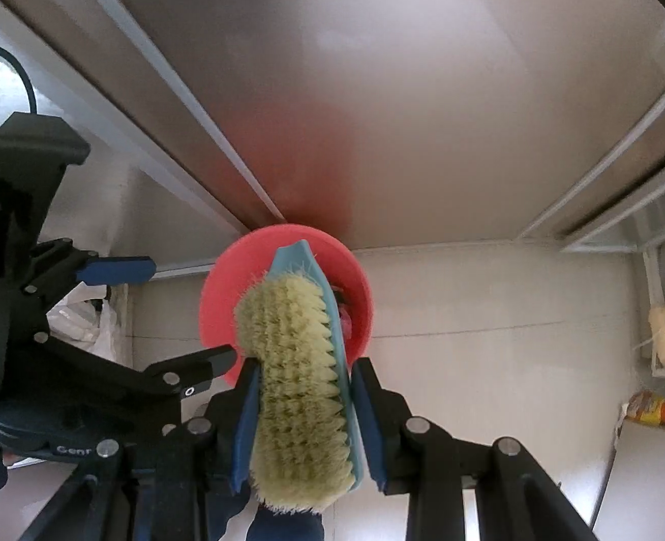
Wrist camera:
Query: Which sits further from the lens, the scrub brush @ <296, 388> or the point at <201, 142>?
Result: It's the point at <201, 142>.
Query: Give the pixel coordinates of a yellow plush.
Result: I can't see the yellow plush here.
